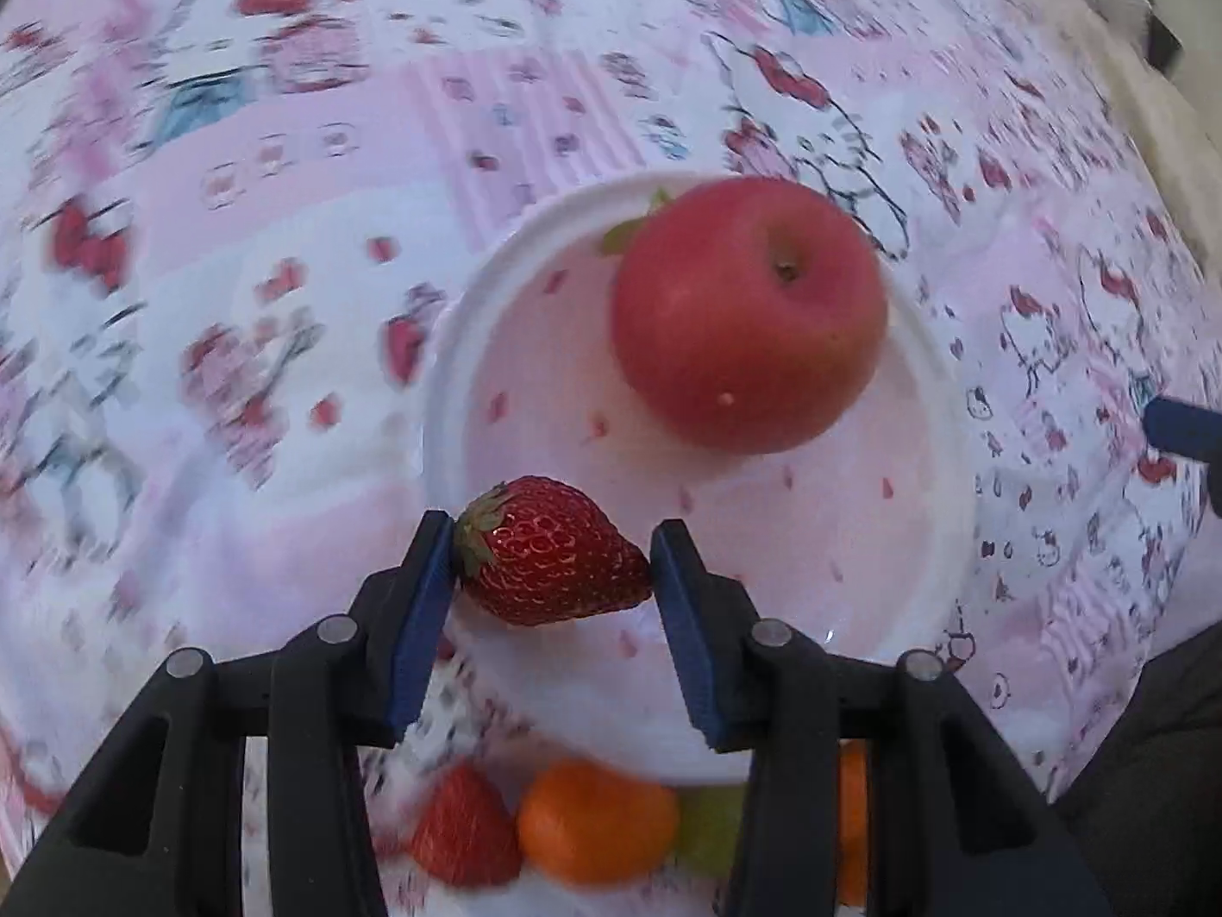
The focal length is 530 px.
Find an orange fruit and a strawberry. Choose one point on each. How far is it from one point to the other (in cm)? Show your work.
Orange fruit: at (593, 825), depth ≈ 10.2 cm
Strawberry: at (541, 557), depth ≈ 10.2 cm
Offset in the image plane ≈ 7.8 cm
Depth offset = 10.2 − 10.2 = 0.0 cm
Distance = √(offset in the image plane² + depth offset²) = √(7.8² + 0.0²) = 7.8 cm
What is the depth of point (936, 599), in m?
0.141
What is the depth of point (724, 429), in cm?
13.4
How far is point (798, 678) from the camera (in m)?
0.063
